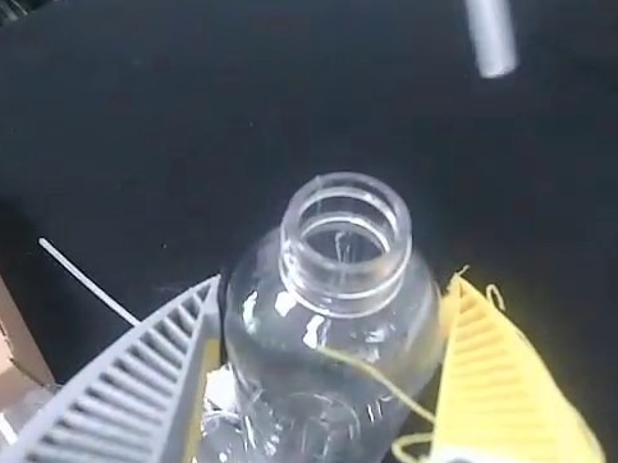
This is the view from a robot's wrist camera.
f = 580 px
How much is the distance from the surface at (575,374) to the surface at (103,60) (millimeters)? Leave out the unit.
380

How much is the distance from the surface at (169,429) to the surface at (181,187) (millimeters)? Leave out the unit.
281

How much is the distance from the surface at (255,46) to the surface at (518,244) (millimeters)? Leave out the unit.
246

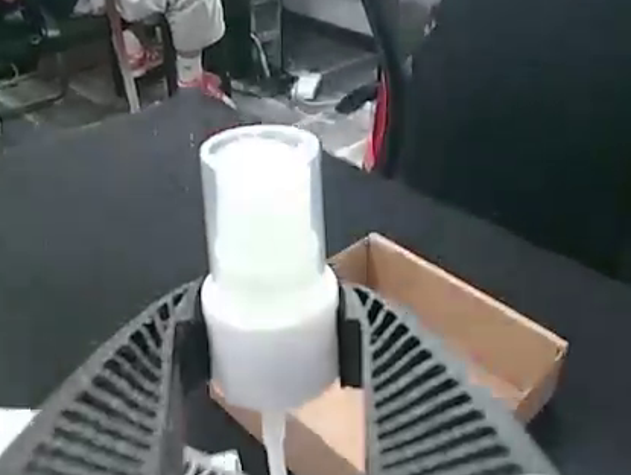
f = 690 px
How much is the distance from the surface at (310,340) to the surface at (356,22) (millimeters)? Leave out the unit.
2390

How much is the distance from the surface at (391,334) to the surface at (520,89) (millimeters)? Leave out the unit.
636

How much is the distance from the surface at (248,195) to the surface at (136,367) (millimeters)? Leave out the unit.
31

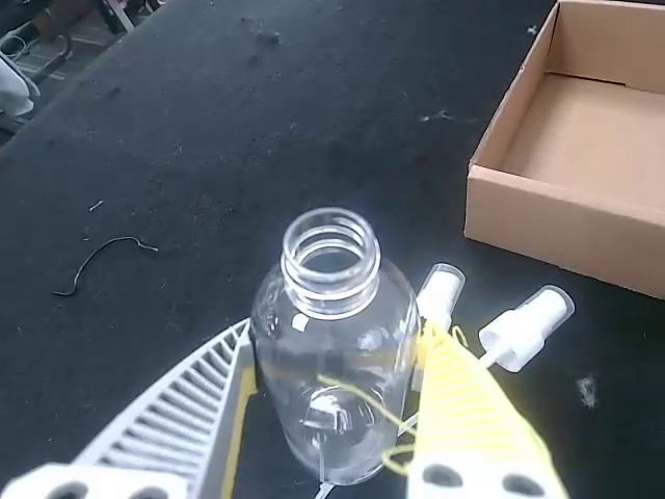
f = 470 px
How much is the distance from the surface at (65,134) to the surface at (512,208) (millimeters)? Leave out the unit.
362

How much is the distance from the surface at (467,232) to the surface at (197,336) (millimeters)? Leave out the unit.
160

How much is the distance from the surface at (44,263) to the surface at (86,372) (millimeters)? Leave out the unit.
98

